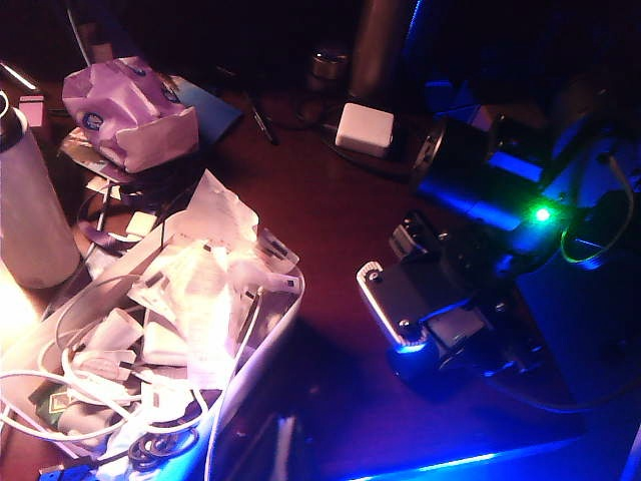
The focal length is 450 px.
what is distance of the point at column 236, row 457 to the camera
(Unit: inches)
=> roughly 16 inches
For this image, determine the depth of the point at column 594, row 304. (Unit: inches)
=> roughly 60 inches
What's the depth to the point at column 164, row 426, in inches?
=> roughly 13 inches
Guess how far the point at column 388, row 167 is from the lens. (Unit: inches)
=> roughly 26 inches
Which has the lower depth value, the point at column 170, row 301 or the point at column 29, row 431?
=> the point at column 29, row 431
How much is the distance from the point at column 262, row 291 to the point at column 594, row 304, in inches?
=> roughly 57 inches
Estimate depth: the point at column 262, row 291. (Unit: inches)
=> roughly 17 inches
